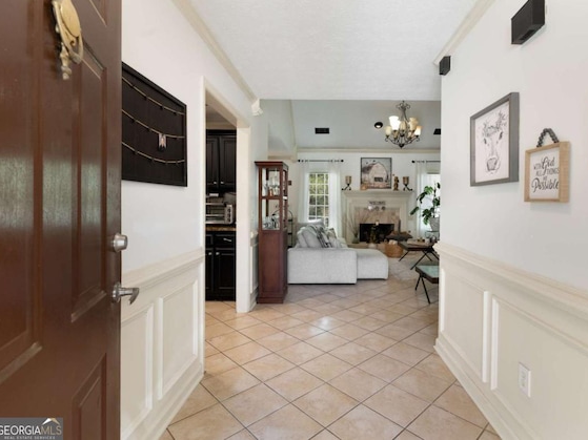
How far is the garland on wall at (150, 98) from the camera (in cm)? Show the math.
Edges: (121, 78), (184, 115)
Physical span ≈ 36.7 cm
Span in pixels = √((184 - 121)² + (115 - 78)²) = 73 px
Focal length ≈ 310 px
Depth = focal length × physical span / span in pixels = 310 × 36.7 / 73 = 155.8 cm
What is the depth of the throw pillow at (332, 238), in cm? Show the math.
Edges: (330, 227), (336, 248)
Physical span ≈ 34.4 cm
Span in pixels = √((336 - 330)² + (248 - 227)²) = 22 px
Depth = focal length × physical span / span in pixels = 310 × 34.4 / 22 = 484.7 cm
